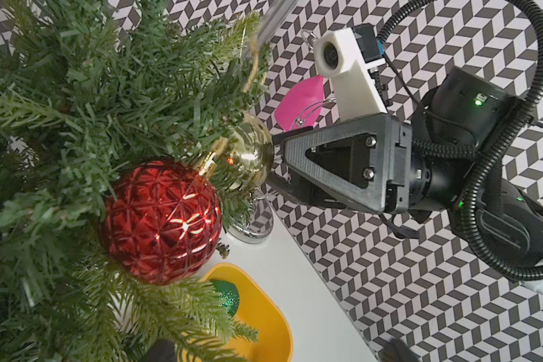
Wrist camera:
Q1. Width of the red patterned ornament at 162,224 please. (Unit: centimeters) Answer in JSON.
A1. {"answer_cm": 5.1}

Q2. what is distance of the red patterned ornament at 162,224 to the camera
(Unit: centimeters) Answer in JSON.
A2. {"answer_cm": 14.8}

